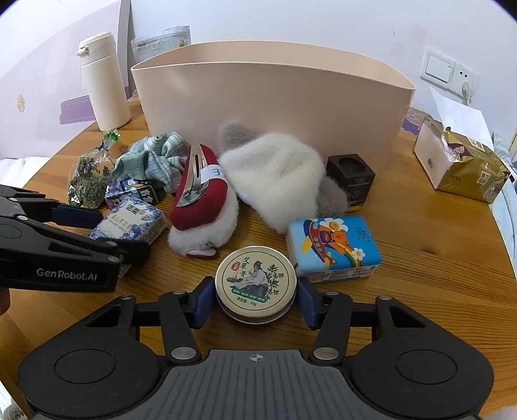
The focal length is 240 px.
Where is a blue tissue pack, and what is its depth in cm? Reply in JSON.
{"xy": [332, 245], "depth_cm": 16.6}
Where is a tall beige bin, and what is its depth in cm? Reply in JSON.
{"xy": [274, 103], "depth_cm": 18.3}
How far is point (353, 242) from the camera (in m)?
0.168
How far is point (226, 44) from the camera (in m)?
0.302
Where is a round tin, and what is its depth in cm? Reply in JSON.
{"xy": [255, 284], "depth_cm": 13.3}
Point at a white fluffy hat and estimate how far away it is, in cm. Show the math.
Location: (277, 174)
Opposite edges: (243, 201), (312, 147)
Span in the image = √((312 - 243)² + (201 - 147)²) = 88 px
Physical span ≈ 7.3 cm
Distance = focal length · physical span / span in the image = 240 · 7.3 / 88 = 19.9 cm
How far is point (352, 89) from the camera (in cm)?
15.8
